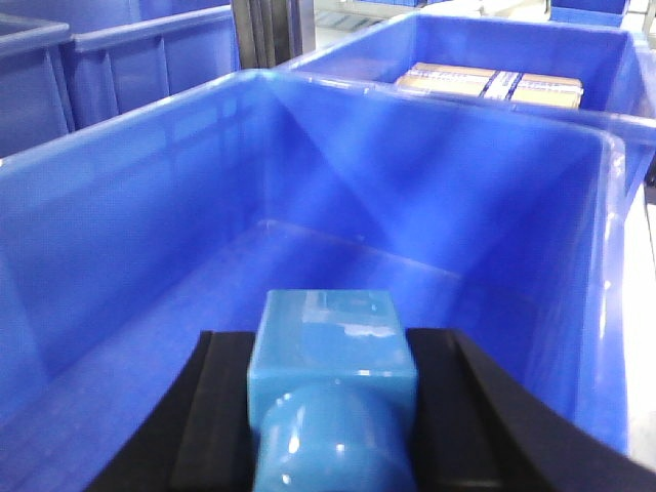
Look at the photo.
For this image, is the camera closer to pixel (580, 131) or not, when compared with pixel (110, 49)?
yes

From the camera's point of view, is pixel (490, 56) more than 50 centimeters away?
yes

I'm trying to tell which is farther from the camera, pixel (249, 390) or pixel (316, 145).
My answer is pixel (316, 145).

Distance of pixel (549, 149) from the lens?
Pixel (549, 149) sits about 39.3 centimeters away.

